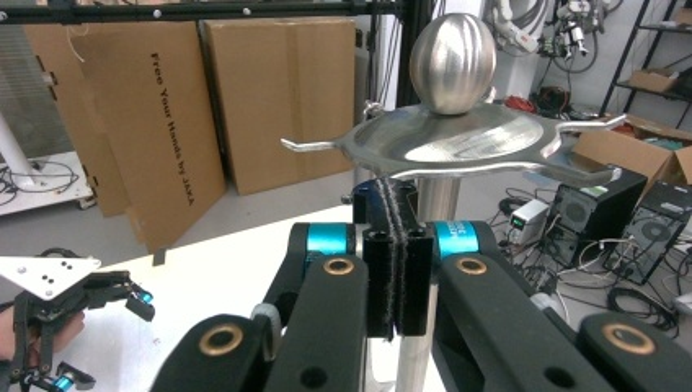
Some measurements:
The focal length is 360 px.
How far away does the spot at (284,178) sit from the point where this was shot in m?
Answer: 2.07 metres
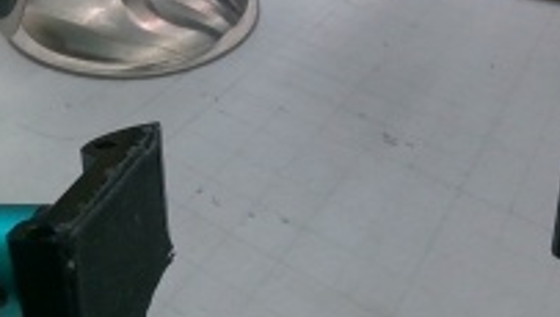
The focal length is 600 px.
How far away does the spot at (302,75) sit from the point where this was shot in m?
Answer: 0.32 metres
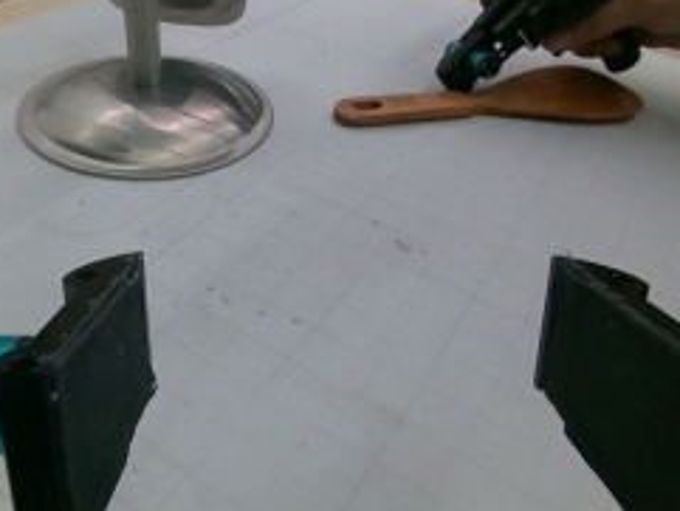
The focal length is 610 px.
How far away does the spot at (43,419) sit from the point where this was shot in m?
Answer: 0.07 metres
